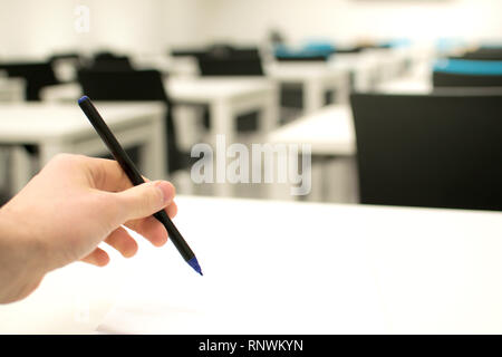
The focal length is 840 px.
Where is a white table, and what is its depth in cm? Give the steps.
Location: (211, 96)
Edge pixels: (44, 89), (276, 109)
Size in the image = √((276 - 44)² + (109 - 89)²) = 233 px
Physical size ≈ 123.7 cm
Depth = focal length · physical size / size in the image = 840 · 123.7 / 233 = 446.0 cm
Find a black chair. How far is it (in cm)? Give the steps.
Location: (134, 93)
Edge pixels: (87, 69), (189, 155)
Size in the image = √((189 - 87)² + (155 - 69)²) = 133 px
Physical size ≈ 62.6 cm
Depth = focal length · physical size / size in the image = 840 · 62.6 / 133 = 395.4 cm
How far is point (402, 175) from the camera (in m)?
2.784
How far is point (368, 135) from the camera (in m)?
2.774
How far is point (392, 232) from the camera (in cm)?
225.0
